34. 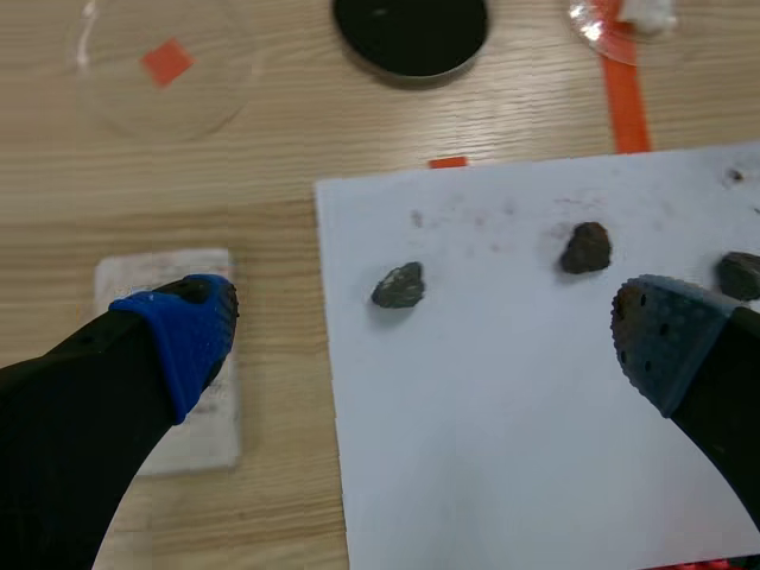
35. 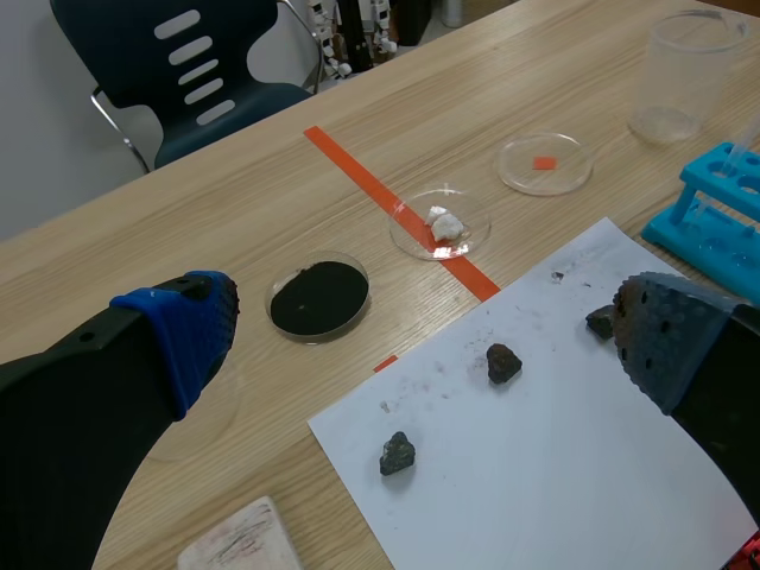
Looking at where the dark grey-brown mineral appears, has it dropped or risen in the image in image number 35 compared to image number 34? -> Dropped
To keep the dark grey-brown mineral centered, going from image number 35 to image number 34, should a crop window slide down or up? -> Up
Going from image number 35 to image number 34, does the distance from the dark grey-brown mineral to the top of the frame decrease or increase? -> Decrease
